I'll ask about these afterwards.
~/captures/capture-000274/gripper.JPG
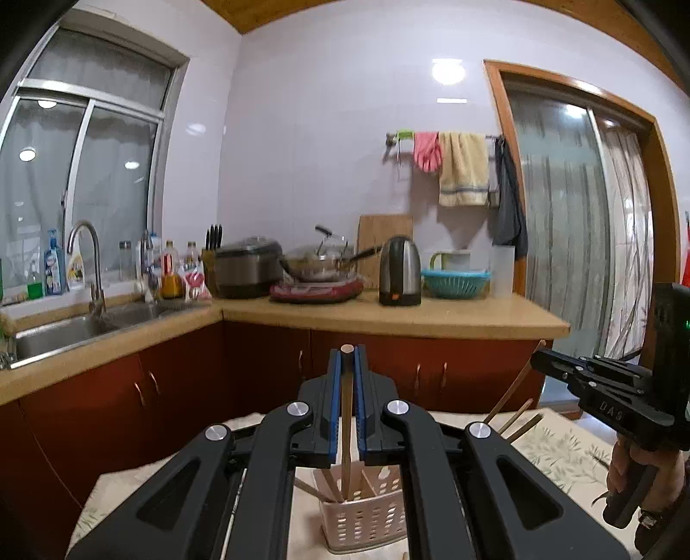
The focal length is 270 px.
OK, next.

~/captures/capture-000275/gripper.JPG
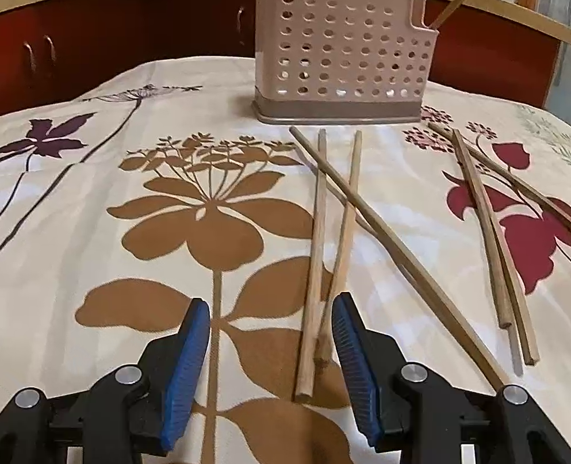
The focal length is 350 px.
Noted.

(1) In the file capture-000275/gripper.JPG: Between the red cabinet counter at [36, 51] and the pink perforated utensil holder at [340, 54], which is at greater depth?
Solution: red cabinet counter
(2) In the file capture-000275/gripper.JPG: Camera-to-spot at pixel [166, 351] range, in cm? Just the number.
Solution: 8.2
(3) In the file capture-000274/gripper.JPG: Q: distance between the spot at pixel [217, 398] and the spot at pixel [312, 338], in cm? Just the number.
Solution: 45.4
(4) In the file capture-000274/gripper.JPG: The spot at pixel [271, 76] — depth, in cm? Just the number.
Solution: 129.2
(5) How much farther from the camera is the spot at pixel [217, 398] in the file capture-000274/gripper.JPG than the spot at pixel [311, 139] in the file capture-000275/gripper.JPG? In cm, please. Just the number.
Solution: 53.5
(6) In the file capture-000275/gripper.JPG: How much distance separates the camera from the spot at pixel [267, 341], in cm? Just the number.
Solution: 15.0
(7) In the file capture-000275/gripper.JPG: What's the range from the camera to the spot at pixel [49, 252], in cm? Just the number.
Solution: 17.5
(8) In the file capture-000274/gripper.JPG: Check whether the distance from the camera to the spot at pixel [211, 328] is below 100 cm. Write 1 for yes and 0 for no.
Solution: 1
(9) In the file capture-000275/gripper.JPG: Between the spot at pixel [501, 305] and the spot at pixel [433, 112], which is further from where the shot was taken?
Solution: spot at pixel [433, 112]
